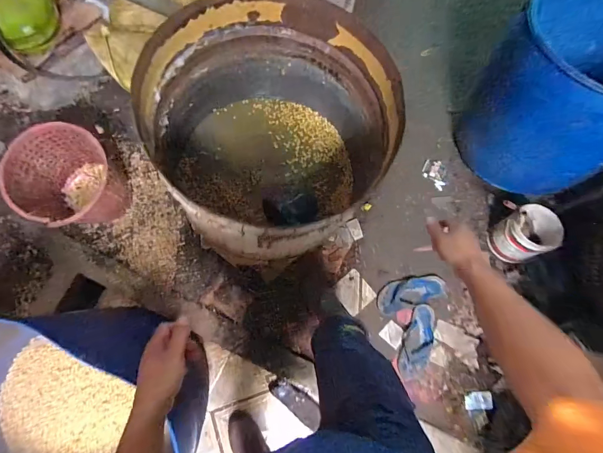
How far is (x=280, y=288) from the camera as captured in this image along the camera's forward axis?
4.001 ft

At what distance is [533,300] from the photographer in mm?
1363

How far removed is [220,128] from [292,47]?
35.2 centimetres

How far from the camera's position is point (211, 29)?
83.0 centimetres

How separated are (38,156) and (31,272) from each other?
40.1 centimetres

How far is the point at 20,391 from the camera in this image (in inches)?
39.40

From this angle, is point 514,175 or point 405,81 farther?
point 405,81

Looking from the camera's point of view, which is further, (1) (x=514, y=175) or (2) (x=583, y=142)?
(1) (x=514, y=175)

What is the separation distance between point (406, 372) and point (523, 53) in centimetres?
125.2

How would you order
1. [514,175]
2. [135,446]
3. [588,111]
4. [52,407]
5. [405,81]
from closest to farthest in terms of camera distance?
[135,446], [52,407], [588,111], [514,175], [405,81]

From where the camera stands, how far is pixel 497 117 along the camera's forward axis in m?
1.39

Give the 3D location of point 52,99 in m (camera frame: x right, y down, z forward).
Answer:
(-0.952, -0.486, 1.270)

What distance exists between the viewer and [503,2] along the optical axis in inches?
62.56

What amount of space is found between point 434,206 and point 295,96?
0.73 meters

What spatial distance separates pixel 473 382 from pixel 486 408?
0.302 ft

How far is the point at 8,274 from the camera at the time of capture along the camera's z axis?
1.12m

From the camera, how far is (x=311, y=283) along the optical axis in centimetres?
125.6

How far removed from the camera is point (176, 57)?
80.6 centimetres

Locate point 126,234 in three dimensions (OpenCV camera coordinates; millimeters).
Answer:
(-628, 28, 1194)

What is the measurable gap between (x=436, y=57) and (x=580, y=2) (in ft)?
1.66

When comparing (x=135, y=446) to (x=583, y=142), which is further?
(x=583, y=142)

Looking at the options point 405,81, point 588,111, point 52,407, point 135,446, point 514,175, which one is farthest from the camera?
point 405,81

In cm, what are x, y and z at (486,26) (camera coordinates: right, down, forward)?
(73.0, -78.8, 131.1)
